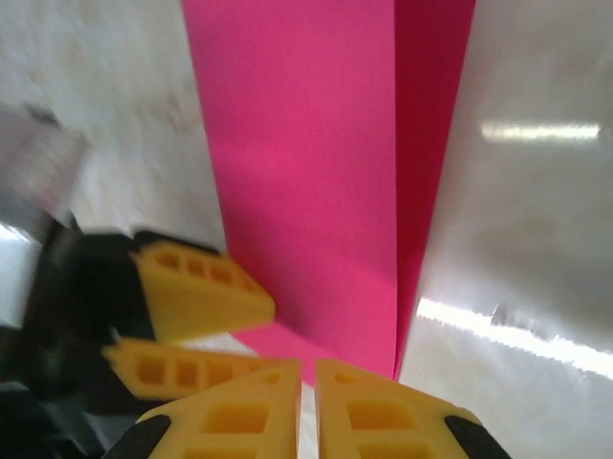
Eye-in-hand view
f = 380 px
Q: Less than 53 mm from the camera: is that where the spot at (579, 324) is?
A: No.
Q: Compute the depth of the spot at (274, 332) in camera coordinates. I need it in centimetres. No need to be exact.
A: About 18 cm.
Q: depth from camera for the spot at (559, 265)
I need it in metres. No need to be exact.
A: About 0.10 m.
